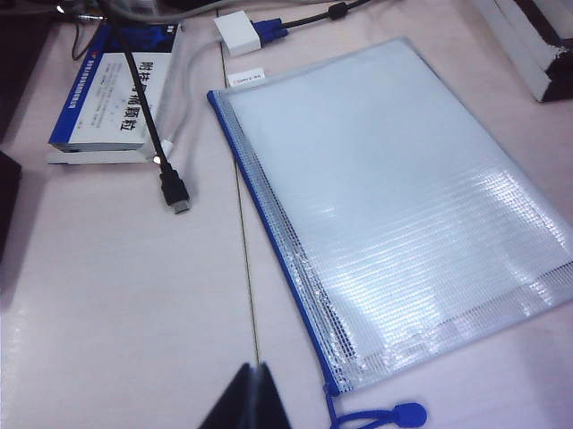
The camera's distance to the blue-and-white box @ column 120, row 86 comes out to 419 mm.
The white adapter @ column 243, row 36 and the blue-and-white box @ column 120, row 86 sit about 153 mm from each other.
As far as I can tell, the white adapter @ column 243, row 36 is 477 mm from the camera.
